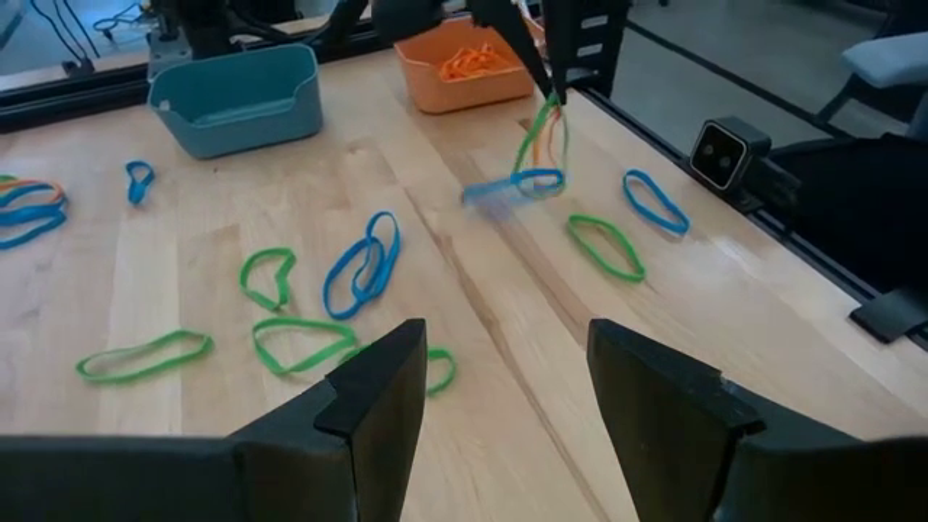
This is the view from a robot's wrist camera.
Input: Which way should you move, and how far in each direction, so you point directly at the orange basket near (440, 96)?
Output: left: 0.040 meters and up: 0.054 meters
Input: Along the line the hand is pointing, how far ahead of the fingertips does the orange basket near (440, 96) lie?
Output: around 0.413 meters
